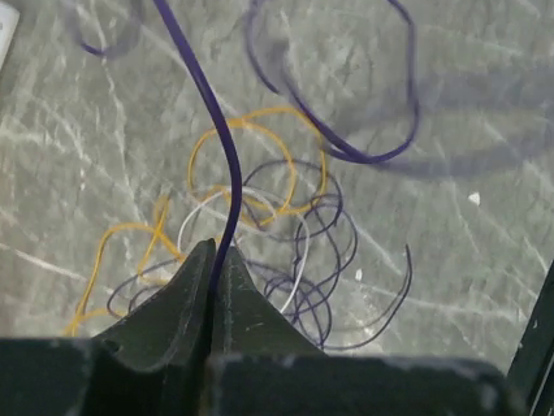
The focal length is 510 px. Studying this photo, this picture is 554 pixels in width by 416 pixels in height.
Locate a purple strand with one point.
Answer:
[206, 100]

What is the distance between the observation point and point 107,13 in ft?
1.284

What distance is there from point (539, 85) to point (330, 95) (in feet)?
0.524

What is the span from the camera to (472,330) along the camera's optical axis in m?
0.404

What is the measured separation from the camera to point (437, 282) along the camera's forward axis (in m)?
0.402

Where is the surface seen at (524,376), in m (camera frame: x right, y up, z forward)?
(0.190, -0.130, 0.408)

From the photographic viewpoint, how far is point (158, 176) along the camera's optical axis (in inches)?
15.55

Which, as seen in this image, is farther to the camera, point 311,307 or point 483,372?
point 311,307

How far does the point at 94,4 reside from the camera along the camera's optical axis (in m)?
0.391

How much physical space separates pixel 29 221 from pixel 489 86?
1.234 ft

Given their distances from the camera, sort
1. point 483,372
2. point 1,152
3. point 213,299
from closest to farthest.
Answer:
point 483,372 → point 213,299 → point 1,152

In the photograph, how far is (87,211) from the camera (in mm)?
394

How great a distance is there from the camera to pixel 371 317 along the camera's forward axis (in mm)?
401

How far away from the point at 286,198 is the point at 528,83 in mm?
206

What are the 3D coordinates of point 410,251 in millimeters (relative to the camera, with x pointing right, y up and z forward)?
(102, -33, 401)

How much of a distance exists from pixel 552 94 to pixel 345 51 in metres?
0.162

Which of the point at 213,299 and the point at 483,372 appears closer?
the point at 483,372

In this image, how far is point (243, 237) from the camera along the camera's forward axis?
0.398 meters
